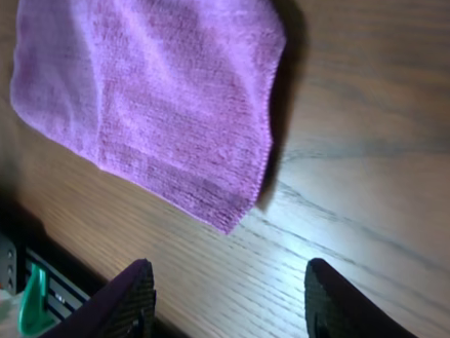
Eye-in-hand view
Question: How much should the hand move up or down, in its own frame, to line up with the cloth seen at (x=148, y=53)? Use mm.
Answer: up by 42 mm

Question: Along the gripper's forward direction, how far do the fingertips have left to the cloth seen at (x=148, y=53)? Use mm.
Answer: 178 mm

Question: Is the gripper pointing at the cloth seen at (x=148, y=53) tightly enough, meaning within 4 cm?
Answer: no

